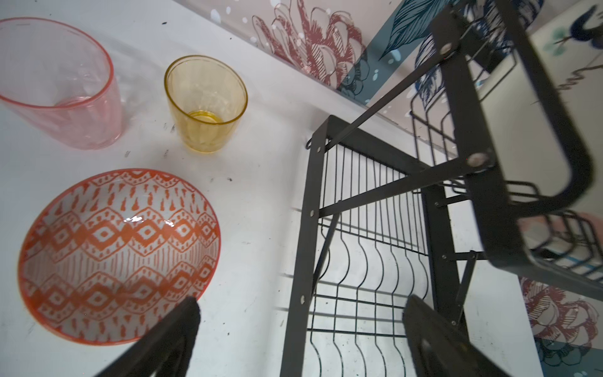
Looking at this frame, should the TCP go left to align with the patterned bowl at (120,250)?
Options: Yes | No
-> Yes
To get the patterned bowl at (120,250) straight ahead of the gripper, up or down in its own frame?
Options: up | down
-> down
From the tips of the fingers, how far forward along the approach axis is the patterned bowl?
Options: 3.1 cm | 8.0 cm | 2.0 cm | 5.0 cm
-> 8.0 cm
